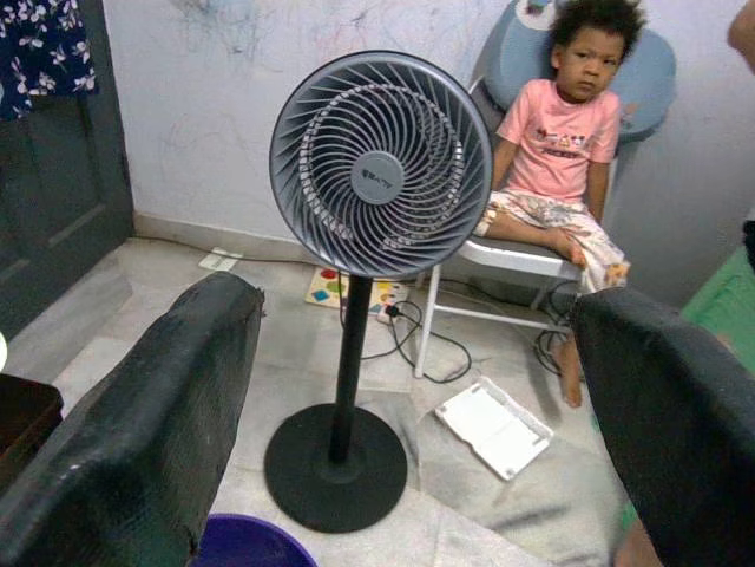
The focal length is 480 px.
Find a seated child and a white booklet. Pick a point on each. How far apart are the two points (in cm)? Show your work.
Seated child: at (559, 129), depth ~ 110.8 cm
White booklet: at (504, 434), depth ~ 108.9 cm
Offset across the image ~ 71.7 cm
Depth offset = 110.8 - 108.9 = 1.9 cm
Total distance = sqrt(offset across the image**2 + depth offset**2) = sqrt(71.7**2 + 1.9**2) = 71.7 cm
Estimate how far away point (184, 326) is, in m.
0.07
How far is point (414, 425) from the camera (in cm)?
109.4
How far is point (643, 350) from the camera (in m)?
0.07
